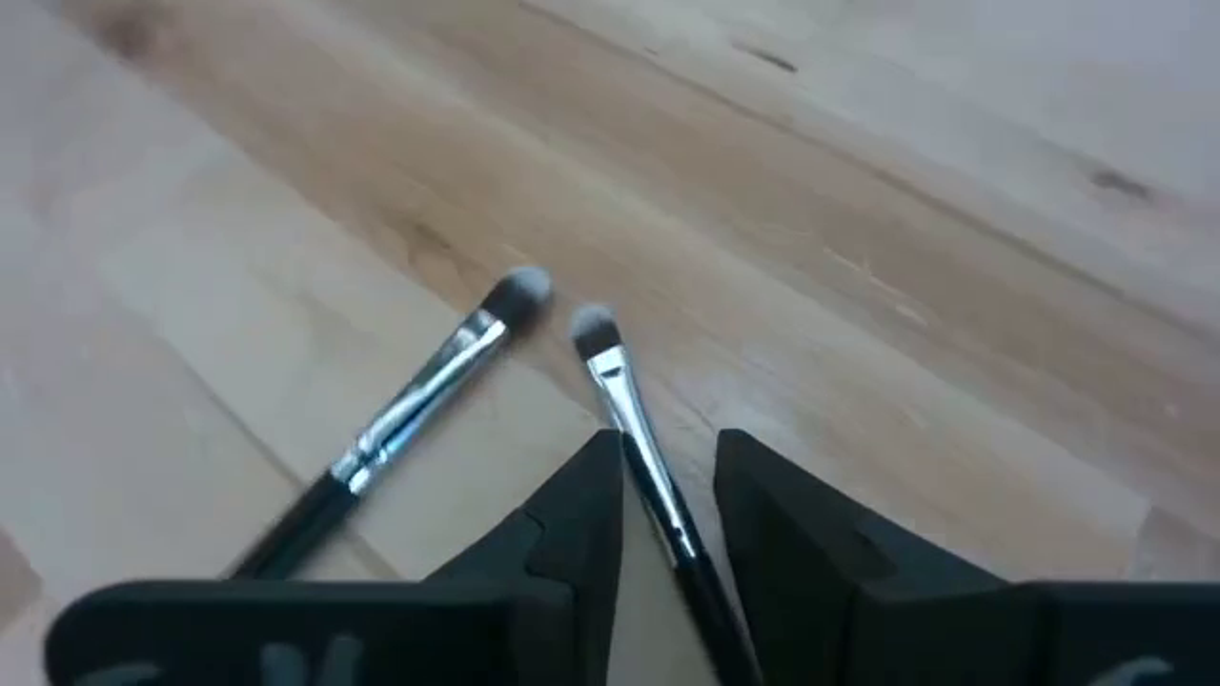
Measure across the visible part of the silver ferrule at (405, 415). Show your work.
True span ≈ 4.2 cm
Opposite edges: (343, 483), (496, 318)
Span in pixels = √((496 - 343)² + (483 - 318)²) = 225 px
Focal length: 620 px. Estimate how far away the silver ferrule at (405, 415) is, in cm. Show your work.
Distance = focal length × true span / span in pixels = 620 × 4.2 / 225 = 11.6 cm
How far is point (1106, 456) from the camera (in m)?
0.10
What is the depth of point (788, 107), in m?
0.13
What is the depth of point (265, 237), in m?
0.14
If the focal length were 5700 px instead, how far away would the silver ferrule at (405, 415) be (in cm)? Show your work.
Distance = focal length × true span / span in pixels = 5700 × 4.2 / 225 = 106.4 cm
